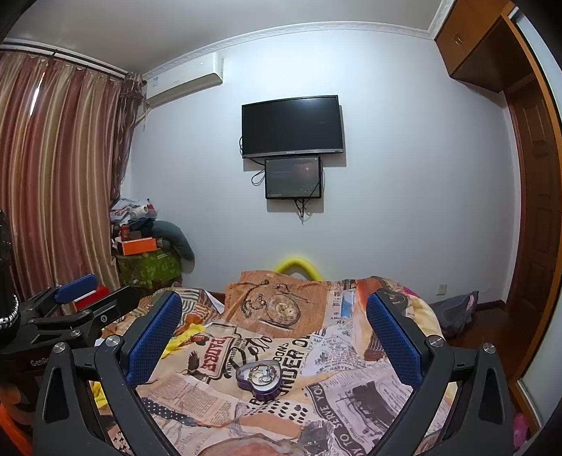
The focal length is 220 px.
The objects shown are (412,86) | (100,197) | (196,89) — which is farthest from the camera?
(196,89)

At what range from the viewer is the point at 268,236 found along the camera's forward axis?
5.519ft

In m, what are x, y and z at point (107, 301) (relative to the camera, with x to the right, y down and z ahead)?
(-0.118, 0.049, 0.110)

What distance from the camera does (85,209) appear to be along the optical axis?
1.299 meters

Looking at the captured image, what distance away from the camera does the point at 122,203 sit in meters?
1.759

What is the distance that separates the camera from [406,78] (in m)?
1.256

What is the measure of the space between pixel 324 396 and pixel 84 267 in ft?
6.328

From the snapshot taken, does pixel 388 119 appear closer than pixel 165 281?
Yes

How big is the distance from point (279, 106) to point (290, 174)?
532mm

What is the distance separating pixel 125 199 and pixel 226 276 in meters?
1.325

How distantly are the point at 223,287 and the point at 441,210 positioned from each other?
1897mm

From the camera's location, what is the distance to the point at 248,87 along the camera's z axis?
1558 millimetres

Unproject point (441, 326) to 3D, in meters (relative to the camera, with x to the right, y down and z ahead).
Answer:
(1.124, 0.673, 1.126)

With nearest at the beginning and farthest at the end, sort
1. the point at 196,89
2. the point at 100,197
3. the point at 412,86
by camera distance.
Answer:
1. the point at 412,86
2. the point at 100,197
3. the point at 196,89

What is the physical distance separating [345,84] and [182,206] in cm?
170.3

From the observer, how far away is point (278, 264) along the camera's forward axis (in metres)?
1.690

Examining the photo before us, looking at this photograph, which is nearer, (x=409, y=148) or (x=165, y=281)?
(x=409, y=148)

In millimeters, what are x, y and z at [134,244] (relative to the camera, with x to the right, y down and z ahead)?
(-1093, 119, 1392)

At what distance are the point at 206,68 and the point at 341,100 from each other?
1166 millimetres

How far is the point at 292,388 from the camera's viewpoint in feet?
1.228

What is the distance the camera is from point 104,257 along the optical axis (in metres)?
1.421

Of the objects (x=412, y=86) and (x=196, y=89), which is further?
(x=196, y=89)

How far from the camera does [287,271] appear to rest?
1645 mm
